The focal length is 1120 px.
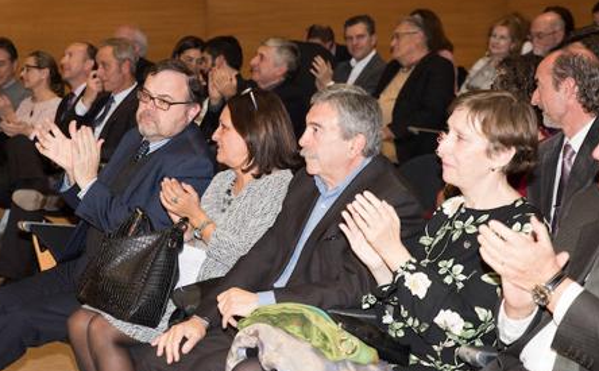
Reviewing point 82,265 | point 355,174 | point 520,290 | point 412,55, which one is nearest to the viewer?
point 520,290

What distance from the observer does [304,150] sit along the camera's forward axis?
3538 millimetres

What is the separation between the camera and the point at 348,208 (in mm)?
3039

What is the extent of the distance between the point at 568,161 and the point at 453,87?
10.8ft

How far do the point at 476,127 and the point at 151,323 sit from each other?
129 cm

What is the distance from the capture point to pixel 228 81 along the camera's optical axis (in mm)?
6756

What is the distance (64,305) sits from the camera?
4.09 metres

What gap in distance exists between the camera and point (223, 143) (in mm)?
3885

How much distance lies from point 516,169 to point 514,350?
21.2 inches

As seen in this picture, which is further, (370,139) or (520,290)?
(370,139)

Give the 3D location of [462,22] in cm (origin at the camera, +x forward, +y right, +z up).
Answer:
(1105, 159, 159)

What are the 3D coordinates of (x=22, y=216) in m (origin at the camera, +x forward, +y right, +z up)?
(6.16, -1.53, -0.17)

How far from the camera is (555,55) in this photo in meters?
4.07

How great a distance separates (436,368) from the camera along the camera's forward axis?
9.74ft

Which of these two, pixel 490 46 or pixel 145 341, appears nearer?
pixel 145 341

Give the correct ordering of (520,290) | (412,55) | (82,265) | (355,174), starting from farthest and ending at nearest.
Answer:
(412,55) → (82,265) → (355,174) → (520,290)

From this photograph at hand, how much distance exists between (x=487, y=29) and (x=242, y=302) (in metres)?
8.26

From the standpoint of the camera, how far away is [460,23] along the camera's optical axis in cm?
1105

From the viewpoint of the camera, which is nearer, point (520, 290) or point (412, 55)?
point (520, 290)

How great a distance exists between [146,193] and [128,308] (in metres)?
0.67

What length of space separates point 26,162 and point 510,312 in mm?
4270

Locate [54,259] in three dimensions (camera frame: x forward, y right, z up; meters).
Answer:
(4.63, -1.01, -0.31)

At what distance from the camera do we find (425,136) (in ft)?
22.7
